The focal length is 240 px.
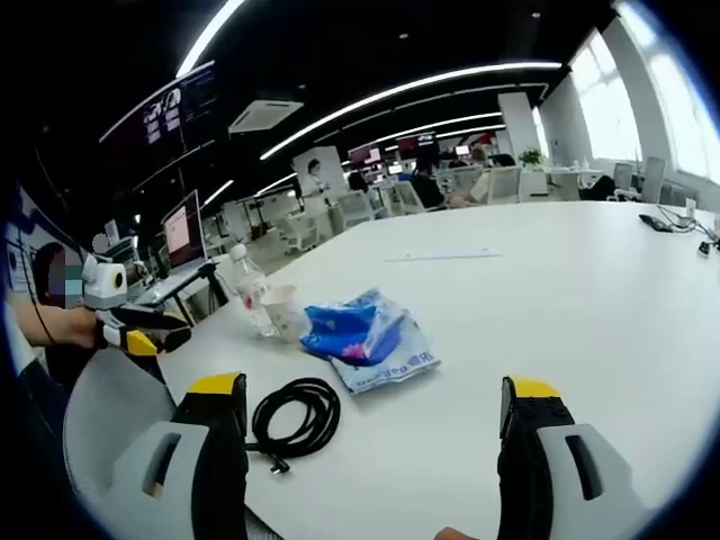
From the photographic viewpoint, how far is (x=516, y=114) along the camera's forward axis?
3.724m

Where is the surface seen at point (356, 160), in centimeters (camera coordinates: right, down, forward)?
(-23.7, -187.7, 358.5)

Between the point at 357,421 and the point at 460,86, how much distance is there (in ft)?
18.569

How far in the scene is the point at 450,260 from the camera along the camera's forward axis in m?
0.521

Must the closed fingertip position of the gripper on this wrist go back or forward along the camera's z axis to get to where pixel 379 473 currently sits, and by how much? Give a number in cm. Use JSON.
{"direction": "forward", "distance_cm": 2.1}

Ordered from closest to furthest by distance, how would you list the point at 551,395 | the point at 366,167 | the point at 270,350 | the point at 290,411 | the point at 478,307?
the point at 551,395
the point at 290,411
the point at 478,307
the point at 270,350
the point at 366,167

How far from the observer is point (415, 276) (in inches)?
19.56

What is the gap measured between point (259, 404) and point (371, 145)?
12.660 feet

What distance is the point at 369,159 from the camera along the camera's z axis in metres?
3.476

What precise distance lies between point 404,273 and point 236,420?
0.477 meters

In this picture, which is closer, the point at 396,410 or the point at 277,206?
the point at 396,410

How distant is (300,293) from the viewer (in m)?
0.580

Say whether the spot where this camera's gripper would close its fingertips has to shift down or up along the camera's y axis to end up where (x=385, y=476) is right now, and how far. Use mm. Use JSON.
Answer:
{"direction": "down", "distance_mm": 114}

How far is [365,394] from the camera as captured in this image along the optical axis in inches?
9.54

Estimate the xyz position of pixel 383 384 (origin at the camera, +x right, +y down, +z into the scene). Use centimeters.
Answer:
(1.4, 12.5, 25.1)

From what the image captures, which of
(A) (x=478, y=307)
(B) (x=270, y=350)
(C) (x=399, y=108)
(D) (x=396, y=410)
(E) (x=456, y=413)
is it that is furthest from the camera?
(C) (x=399, y=108)

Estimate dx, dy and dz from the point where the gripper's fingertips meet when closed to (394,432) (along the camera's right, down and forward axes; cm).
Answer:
(1.1, 9.3, 5.9)

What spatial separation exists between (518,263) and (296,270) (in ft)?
2.186

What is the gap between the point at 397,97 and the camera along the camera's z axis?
4.111m

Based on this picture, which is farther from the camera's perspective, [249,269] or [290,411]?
[249,269]

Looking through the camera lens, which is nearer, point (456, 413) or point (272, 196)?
point (456, 413)

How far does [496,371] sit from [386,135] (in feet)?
19.716

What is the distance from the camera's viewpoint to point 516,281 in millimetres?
357

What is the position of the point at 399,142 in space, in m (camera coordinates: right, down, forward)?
(0.440, -1.978, 3.145)

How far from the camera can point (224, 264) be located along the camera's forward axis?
1859mm

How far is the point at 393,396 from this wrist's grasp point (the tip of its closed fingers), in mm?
129

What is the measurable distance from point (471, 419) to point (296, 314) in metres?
0.294
